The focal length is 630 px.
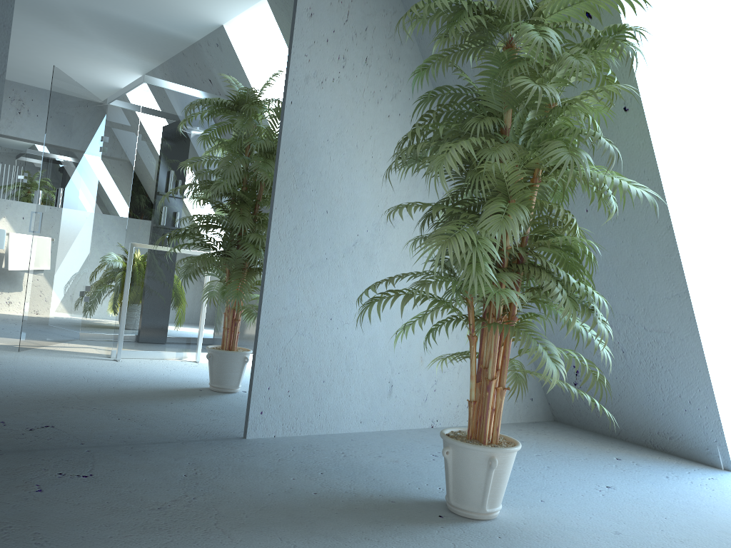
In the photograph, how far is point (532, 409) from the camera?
4.04 meters

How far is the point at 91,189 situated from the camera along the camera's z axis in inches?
95.3

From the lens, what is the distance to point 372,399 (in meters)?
3.27

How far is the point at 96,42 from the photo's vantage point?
2.40 metres

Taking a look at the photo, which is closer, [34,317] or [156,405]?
[34,317]

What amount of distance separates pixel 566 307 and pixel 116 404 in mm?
1757

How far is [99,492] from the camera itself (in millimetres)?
2009

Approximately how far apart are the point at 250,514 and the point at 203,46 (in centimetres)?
186

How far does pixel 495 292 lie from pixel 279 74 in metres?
1.49

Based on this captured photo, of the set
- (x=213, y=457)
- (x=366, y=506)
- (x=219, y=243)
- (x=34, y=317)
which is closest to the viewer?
(x=366, y=506)

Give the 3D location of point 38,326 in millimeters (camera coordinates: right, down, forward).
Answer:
(-1209, 194, 2338)

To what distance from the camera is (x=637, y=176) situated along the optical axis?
2.79 m

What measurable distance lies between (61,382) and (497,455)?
5.35 ft

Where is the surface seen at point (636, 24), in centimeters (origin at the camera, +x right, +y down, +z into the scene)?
(109, -100, 254)

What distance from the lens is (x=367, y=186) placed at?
3.17 m

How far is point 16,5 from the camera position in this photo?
224cm

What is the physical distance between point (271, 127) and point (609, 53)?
57.6 inches

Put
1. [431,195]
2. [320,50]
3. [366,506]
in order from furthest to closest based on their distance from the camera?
[431,195], [320,50], [366,506]

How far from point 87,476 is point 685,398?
2.82m

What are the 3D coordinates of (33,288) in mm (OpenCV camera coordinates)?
(-1216, 54, 2321)

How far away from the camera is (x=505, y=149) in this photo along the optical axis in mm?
1945

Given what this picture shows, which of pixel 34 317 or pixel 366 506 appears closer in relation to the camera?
pixel 366 506

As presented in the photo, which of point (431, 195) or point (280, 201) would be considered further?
point (431, 195)
